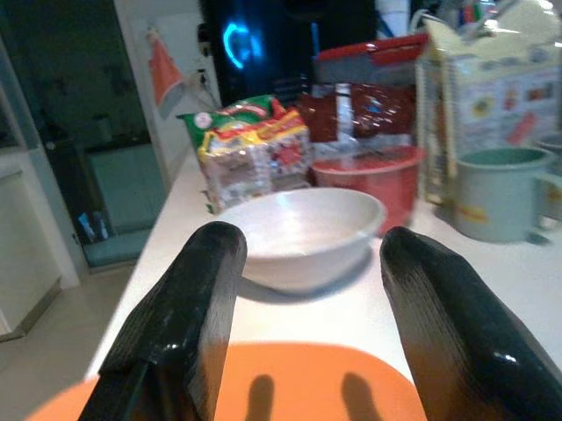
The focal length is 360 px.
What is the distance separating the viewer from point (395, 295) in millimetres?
95

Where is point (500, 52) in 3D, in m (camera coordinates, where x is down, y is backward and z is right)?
(-0.171, -0.382, 0.233)

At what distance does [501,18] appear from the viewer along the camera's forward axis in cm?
41.1

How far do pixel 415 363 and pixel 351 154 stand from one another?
0.382 m

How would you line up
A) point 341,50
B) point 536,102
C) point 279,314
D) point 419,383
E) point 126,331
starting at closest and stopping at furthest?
point 126,331 → point 419,383 → point 279,314 → point 536,102 → point 341,50

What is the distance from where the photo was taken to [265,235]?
0.367 m

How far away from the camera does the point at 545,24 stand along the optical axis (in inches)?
15.40

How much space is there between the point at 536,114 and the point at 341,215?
257 mm

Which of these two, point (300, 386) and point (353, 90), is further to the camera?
point (353, 90)

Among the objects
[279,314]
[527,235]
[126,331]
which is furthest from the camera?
[527,235]

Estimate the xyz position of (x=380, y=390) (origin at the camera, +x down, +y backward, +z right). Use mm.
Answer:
(93, -186, 51)

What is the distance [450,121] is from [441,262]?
371 mm

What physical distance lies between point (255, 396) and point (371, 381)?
6.5 cm

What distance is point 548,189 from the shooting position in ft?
1.006

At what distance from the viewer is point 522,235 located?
0.337m

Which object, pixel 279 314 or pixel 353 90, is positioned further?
pixel 353 90

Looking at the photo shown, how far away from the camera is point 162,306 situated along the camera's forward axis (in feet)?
0.208

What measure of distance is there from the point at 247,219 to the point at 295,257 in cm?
12.7

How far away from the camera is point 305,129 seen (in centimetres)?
45.0

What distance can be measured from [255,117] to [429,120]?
0.740ft

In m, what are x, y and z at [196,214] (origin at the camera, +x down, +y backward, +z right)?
(0.004, -0.563, -0.135)

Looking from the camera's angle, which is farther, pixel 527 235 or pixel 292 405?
pixel 527 235

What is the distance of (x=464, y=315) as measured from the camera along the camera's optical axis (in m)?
0.062
